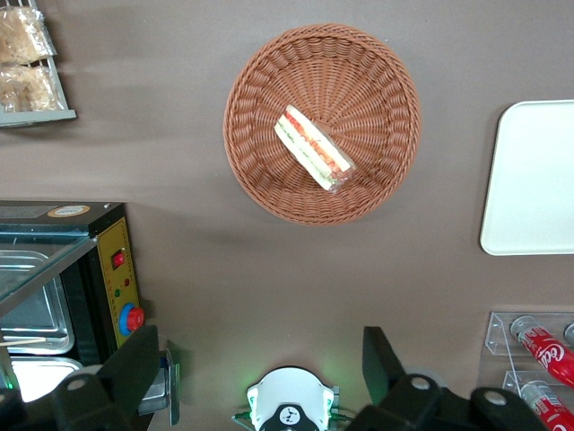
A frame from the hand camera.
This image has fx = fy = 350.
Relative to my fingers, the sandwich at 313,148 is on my right.
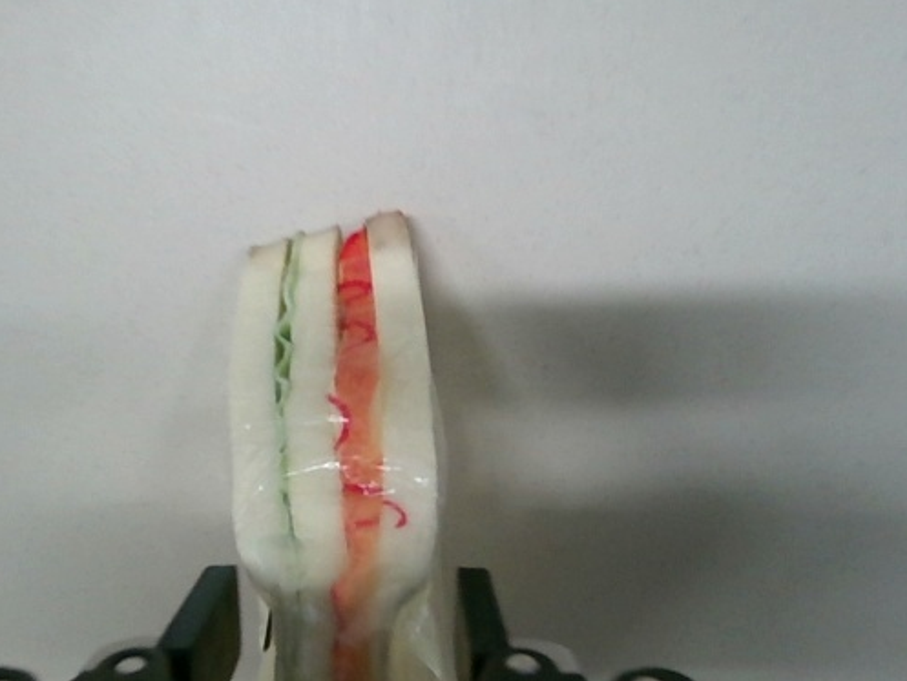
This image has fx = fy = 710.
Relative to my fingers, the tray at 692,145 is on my right.
